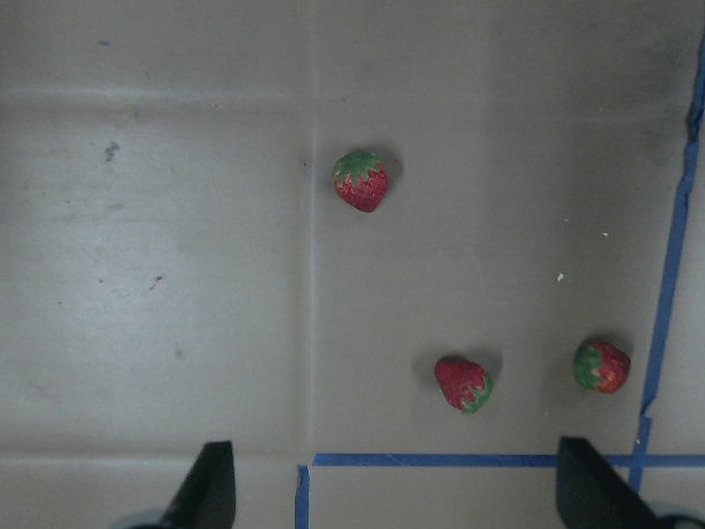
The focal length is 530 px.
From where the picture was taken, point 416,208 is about 12.9 inches away.
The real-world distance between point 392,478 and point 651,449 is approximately 7.3 inches.
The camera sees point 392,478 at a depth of 14.8 inches.
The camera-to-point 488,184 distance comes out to 12.8 inches.
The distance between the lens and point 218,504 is 5.1 inches.
